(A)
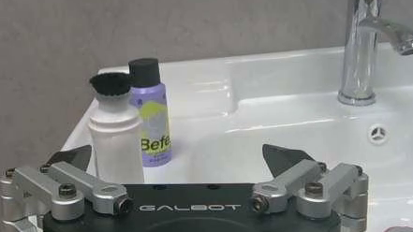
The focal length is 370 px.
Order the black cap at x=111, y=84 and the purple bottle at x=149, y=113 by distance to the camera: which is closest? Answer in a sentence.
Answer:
Of the purple bottle at x=149, y=113 and the black cap at x=111, y=84, the one nearer the lens is the black cap.
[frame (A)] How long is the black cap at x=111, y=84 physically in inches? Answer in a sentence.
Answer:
Judging from the image, the black cap at x=111, y=84 is about 1.1 inches long.
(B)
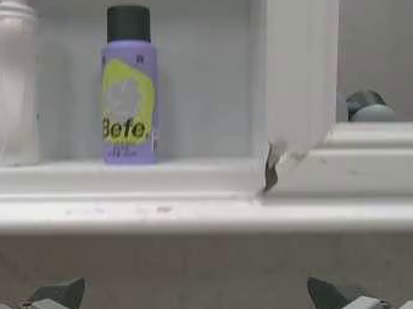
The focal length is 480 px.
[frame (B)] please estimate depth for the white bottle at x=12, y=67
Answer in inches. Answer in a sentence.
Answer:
In camera coordinates, the white bottle at x=12, y=67 has a depth of 14.2 inches.
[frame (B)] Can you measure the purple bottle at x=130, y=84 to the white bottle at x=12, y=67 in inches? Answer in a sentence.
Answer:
The purple bottle at x=130, y=84 and the white bottle at x=12, y=67 are 3.5 inches apart.
